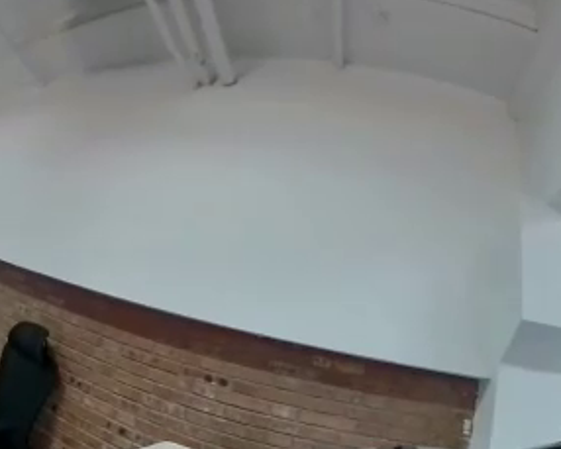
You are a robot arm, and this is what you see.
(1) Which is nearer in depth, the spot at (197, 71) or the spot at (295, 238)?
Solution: the spot at (295, 238)
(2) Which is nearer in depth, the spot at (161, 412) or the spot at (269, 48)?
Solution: the spot at (161, 412)
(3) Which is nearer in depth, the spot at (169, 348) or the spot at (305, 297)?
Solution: the spot at (305, 297)
